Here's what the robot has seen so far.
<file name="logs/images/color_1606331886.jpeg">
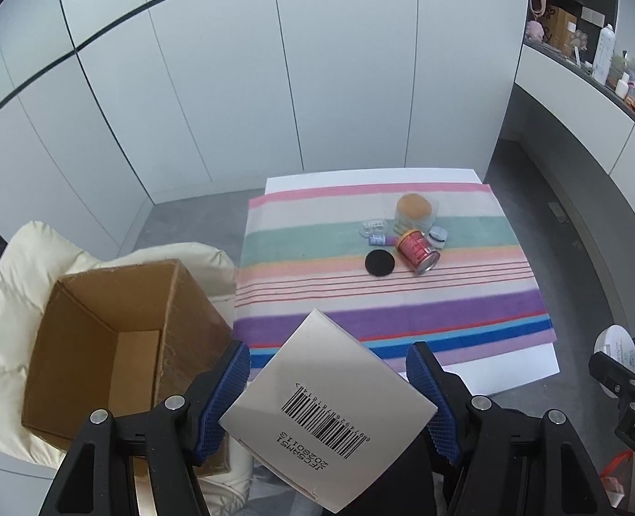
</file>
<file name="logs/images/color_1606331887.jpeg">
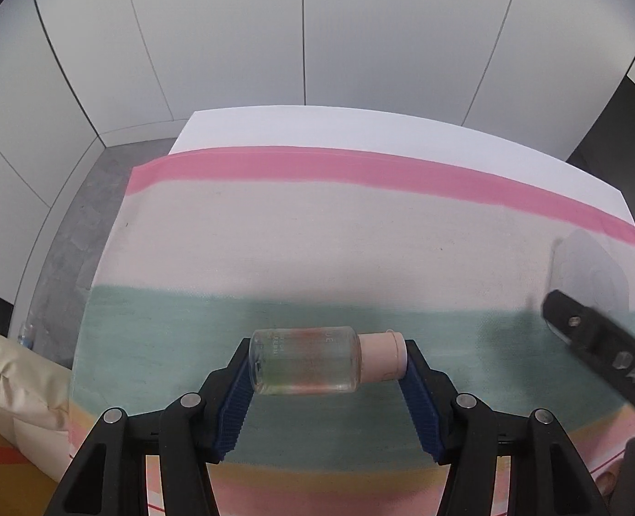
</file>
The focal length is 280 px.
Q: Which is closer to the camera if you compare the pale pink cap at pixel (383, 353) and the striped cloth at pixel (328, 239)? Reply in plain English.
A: Measured from the camera, the closer of the pale pink cap at pixel (383, 353) and the striped cloth at pixel (328, 239) is the pale pink cap.
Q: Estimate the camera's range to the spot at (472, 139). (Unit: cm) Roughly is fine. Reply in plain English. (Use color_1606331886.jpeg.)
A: The spot at (472, 139) sits 105 cm from the camera.
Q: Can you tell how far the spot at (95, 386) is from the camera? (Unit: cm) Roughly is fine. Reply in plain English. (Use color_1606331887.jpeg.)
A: As far as I can tell, the spot at (95, 386) is 12 cm from the camera.
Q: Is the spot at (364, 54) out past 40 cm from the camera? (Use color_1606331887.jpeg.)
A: Yes
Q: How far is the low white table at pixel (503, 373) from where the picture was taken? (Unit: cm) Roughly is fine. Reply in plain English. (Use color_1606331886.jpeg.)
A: The z-distance from the camera to the low white table at pixel (503, 373) is 36 cm.
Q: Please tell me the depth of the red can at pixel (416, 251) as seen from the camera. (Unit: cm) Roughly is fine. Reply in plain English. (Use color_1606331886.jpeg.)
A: The distance between the lens and the red can at pixel (416, 251) is 45 cm.
